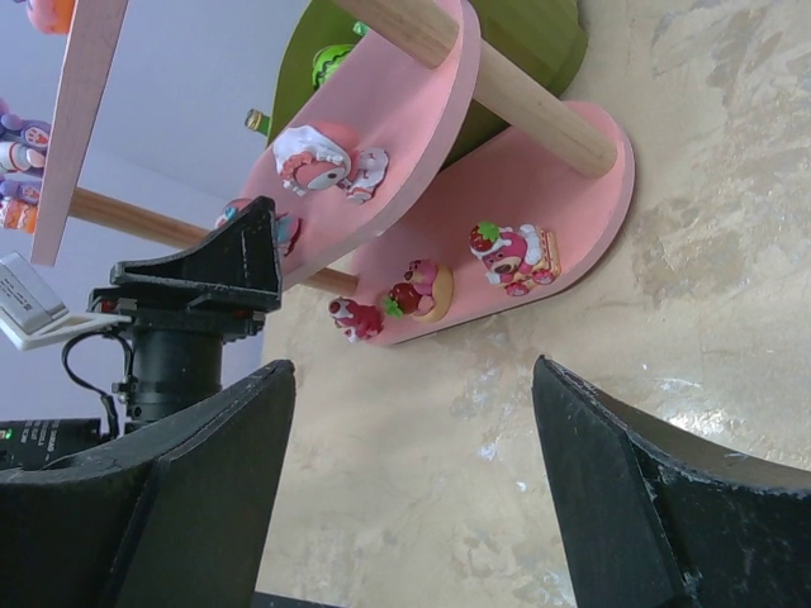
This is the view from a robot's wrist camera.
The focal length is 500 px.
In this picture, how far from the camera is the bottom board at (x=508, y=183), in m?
Depth: 0.462 m.
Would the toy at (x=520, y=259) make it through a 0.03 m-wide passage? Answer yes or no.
No.
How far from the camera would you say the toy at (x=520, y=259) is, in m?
That's 0.375 m.
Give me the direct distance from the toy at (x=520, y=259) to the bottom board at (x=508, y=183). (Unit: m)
I'd say 0.118 m.
